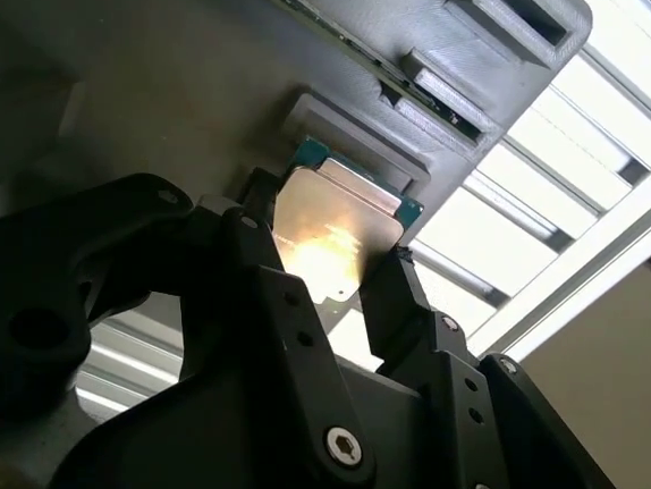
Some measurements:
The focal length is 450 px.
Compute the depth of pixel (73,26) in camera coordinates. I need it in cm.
Around 14.9 centimetres.
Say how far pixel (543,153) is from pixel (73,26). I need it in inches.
Best guess: 7.2 inches.
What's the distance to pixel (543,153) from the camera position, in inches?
Depth: 7.3 inches.
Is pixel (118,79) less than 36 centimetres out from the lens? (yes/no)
Yes
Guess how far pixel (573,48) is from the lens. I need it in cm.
Close to 13.7 centimetres.
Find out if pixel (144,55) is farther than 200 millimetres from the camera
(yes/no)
No
